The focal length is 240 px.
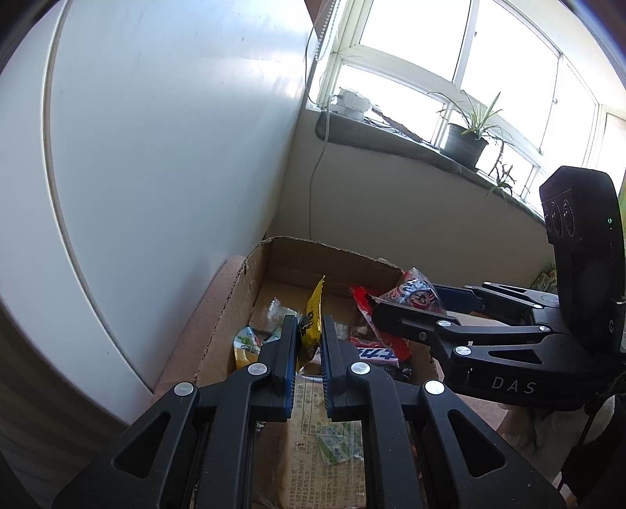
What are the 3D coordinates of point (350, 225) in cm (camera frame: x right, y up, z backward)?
(12.3, 10.2, -69.7)

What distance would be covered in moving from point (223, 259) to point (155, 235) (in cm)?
17.2

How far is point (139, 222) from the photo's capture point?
0.371 ft

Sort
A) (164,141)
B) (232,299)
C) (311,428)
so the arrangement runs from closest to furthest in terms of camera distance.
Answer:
(164,141), (311,428), (232,299)

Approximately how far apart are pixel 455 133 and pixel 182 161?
74.8 cm

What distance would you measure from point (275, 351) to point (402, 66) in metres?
1.48

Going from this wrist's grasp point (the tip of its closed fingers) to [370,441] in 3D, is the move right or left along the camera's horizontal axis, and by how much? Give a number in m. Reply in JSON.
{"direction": "right", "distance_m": 0.017}

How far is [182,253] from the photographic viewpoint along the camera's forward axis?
0.18 m

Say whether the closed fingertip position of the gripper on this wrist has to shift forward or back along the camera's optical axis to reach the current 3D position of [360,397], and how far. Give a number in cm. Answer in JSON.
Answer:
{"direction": "back", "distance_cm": 6.2}

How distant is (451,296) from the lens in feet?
0.52

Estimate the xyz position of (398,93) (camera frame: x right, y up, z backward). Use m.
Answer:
(0.504, 0.933, -1.041)

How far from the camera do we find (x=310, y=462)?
11.3 centimetres

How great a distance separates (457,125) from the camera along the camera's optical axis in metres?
0.54

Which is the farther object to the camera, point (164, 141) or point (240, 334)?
point (240, 334)

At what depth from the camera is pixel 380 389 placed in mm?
66

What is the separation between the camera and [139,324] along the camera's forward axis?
0.13 m

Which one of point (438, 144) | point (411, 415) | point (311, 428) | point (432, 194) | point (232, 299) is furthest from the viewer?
point (438, 144)

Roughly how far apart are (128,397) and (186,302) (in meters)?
0.12

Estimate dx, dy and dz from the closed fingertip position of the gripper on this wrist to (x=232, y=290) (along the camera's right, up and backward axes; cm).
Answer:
(-6.0, 1.1, -5.2)

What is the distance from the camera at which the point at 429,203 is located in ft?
2.08

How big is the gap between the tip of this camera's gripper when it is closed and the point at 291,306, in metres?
0.13

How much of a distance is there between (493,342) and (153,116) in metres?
0.20

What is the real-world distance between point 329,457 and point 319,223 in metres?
0.63

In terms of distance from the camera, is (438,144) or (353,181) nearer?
(353,181)

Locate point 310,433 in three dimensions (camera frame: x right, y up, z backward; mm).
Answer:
(1, -116, -131)

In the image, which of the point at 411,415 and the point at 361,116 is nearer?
the point at 411,415

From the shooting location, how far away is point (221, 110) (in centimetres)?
16.5
